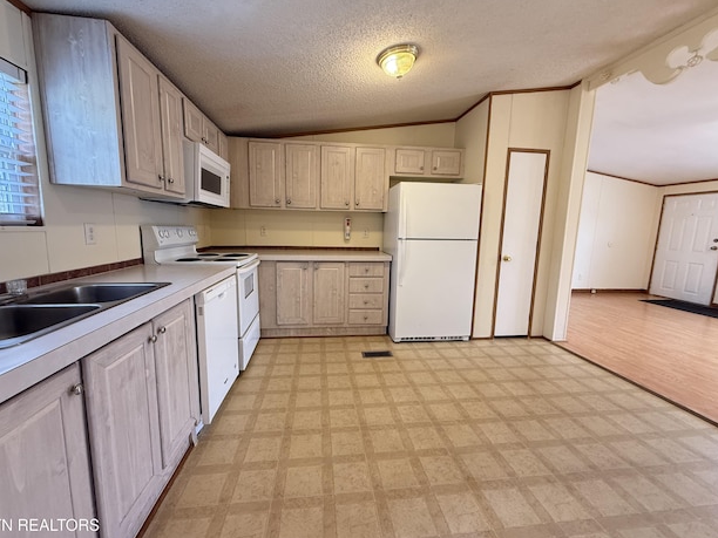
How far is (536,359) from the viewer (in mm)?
2889

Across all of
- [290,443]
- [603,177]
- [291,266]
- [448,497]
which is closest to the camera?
[448,497]

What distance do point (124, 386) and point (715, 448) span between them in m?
2.96

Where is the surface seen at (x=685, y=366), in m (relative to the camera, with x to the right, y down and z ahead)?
(2.95, 0.88, 2.78)

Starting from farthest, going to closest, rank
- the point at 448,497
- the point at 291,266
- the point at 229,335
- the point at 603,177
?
the point at 603,177 → the point at 291,266 → the point at 229,335 → the point at 448,497

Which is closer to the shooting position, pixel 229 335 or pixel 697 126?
pixel 229 335

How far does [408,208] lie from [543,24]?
1.58m

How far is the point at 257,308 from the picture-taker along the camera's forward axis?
3.03m

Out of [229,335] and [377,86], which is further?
[377,86]

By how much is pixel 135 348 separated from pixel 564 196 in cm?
369

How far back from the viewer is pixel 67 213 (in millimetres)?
1541

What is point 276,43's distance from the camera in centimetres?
185

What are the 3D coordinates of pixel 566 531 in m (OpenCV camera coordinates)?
(0.84, 1.07, 1.25)

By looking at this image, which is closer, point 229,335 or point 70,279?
point 70,279

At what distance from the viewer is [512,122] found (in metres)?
3.07

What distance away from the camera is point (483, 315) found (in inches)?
132

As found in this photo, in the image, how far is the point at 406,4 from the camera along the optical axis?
64.4 inches

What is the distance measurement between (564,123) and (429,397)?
305 centimetres

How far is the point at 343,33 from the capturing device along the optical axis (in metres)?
1.82

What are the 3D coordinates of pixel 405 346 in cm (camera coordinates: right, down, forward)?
(48, 80, 315)

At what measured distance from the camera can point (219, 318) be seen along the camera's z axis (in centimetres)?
192

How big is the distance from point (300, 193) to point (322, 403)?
225 cm

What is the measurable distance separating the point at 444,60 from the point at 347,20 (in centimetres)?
91
